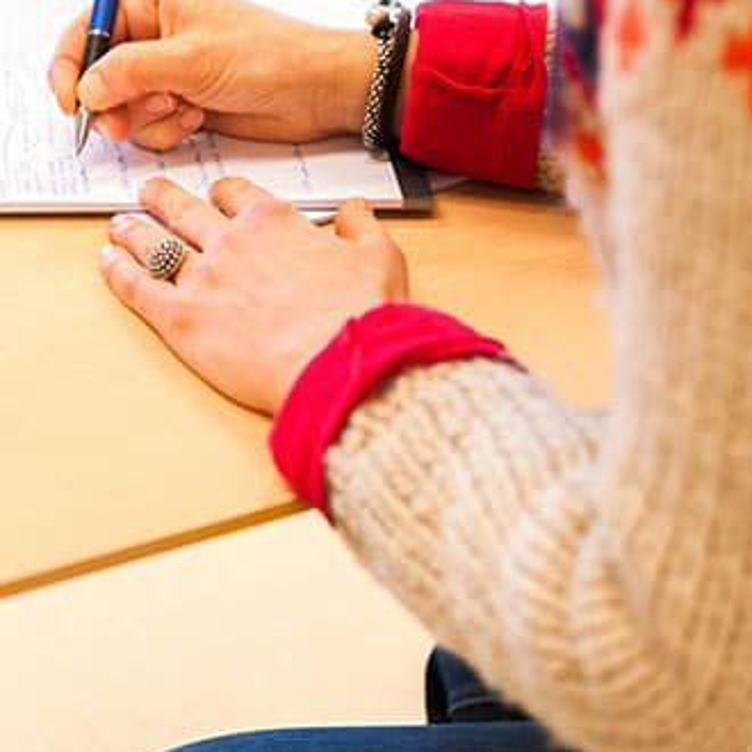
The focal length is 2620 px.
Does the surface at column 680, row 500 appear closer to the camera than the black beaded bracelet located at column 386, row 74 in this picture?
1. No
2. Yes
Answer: 2
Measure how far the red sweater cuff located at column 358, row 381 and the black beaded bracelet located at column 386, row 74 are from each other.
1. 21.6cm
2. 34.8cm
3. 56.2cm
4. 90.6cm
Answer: 1
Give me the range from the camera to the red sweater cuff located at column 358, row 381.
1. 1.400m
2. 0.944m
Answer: 2
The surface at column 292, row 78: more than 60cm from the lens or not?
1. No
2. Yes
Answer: 2
